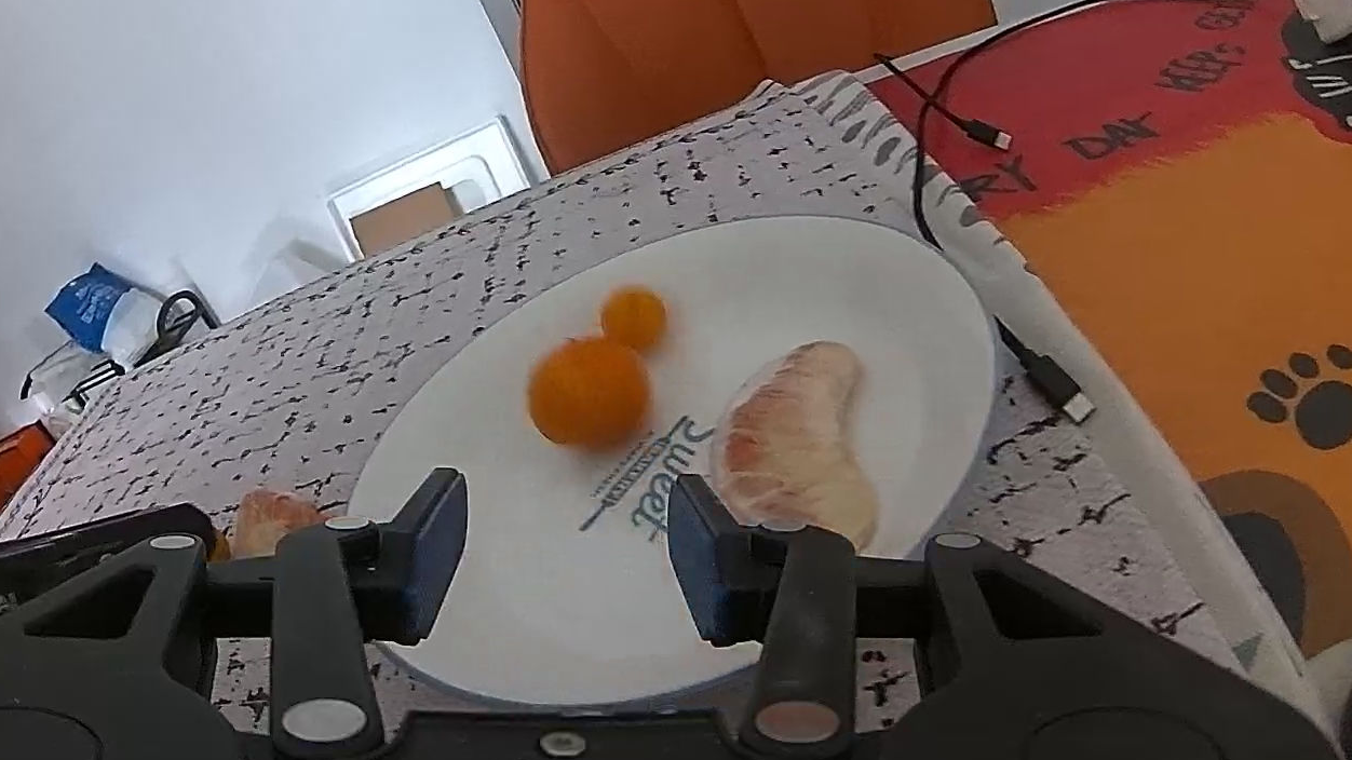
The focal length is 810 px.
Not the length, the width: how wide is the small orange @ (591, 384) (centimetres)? I'd put it at 4.1 centimetres.
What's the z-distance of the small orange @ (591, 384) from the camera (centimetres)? Somewhere near 26.2 centimetres.
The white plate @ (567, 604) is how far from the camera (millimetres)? The white plate @ (567, 604) sits about 225 millimetres away.
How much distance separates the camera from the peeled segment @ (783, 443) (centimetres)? About 21.9 centimetres from the camera.
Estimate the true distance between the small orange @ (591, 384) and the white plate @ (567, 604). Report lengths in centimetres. Straight line: 7.2 centimetres.
